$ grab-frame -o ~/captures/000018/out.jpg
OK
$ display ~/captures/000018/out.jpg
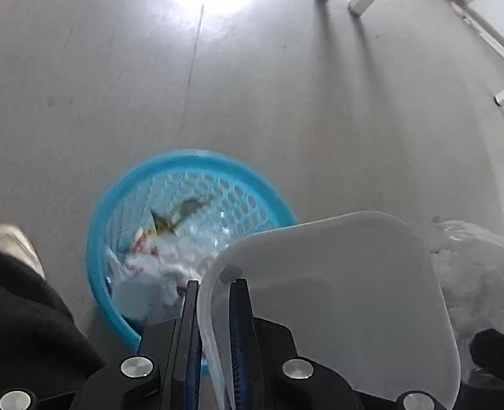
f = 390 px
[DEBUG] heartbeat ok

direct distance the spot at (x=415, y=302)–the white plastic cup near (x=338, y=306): 2.9 cm
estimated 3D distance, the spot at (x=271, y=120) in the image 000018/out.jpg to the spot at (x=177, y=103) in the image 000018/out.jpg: 22.5 cm
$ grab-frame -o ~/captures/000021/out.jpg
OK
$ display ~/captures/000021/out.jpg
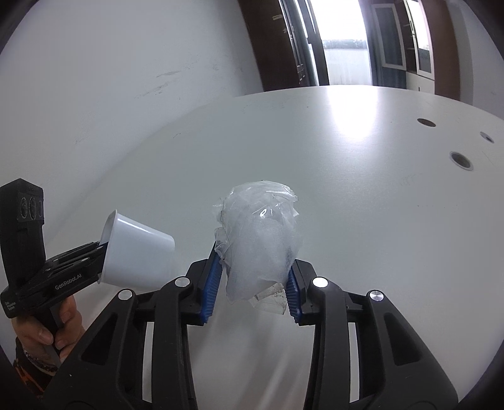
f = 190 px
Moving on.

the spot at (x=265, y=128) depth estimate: 46.2 cm
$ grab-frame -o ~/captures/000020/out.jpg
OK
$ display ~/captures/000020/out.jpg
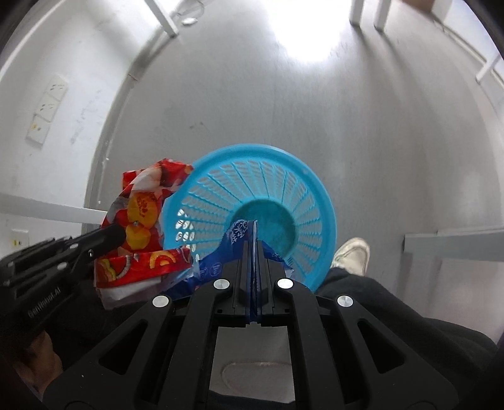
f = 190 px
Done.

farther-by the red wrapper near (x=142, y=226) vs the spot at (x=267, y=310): 7.4 cm
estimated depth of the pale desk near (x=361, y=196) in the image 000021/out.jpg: 21.4 cm
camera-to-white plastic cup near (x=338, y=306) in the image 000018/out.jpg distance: 13.0 cm
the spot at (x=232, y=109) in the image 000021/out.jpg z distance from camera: 72.7 cm
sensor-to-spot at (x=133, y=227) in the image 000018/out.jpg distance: 56.5 cm
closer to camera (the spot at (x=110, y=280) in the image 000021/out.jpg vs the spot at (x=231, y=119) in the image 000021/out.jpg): The spot at (x=110, y=280) in the image 000021/out.jpg
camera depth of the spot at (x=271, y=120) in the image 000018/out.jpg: 89.1 cm
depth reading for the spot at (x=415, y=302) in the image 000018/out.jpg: 13.0 cm
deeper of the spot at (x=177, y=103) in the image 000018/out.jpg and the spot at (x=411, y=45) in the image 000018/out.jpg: The spot at (x=411, y=45) in the image 000018/out.jpg
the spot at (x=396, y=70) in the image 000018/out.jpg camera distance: 125.0 cm
